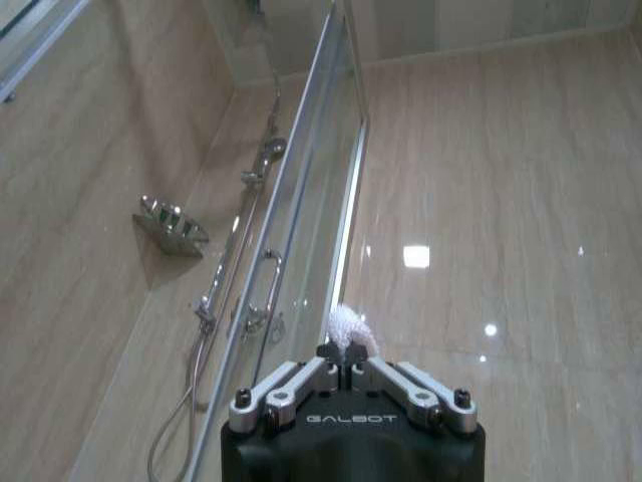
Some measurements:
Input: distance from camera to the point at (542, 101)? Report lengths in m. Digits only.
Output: 1.33
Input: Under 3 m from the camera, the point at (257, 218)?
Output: yes
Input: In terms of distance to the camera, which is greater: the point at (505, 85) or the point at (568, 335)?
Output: point at (505, 85)
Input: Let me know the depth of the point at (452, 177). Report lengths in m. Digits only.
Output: 1.28
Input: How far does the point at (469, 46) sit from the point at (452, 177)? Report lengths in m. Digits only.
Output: 0.62
